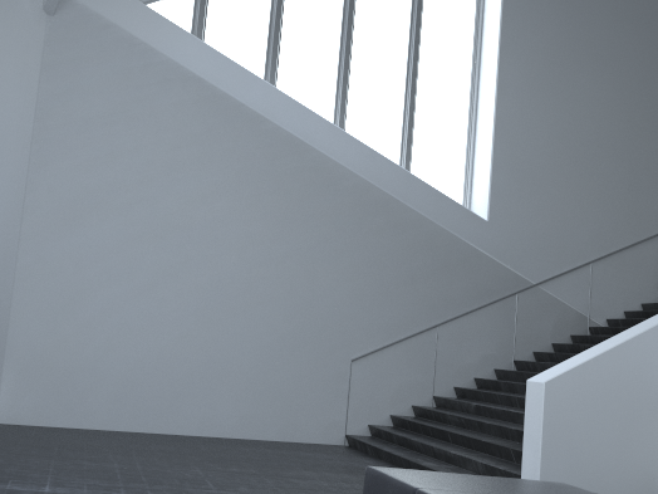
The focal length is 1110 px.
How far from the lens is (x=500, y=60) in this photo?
18.7 m

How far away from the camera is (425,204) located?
17845 millimetres

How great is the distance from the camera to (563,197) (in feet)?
62.9

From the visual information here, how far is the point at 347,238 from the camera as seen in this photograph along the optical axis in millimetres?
17122

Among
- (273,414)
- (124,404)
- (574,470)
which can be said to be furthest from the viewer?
(273,414)

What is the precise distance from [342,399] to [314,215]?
278cm

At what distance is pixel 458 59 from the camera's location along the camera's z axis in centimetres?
1903

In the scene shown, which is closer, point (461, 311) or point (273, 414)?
point (273, 414)

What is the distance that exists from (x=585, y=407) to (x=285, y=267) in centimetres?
673

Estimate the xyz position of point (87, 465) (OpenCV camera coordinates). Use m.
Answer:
(-2.39, 2.16, 10.99)

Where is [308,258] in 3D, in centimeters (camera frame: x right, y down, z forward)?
(-32, 17, 1679)

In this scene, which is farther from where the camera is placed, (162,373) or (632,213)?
(632,213)

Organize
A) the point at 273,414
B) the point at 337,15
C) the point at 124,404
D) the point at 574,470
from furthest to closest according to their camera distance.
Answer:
1. the point at 337,15
2. the point at 273,414
3. the point at 124,404
4. the point at 574,470

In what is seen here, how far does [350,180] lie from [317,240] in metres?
1.11

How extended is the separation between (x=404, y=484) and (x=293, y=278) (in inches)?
379

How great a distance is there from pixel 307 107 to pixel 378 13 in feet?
8.23

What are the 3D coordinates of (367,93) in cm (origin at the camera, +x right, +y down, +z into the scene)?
(62, -249, 1813)

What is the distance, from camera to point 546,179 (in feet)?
62.4

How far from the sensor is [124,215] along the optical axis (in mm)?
15420

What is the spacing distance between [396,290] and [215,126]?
12.7ft

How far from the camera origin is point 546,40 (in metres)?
19.2

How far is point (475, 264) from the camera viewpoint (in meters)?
18.3

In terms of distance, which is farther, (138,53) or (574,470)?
(138,53)
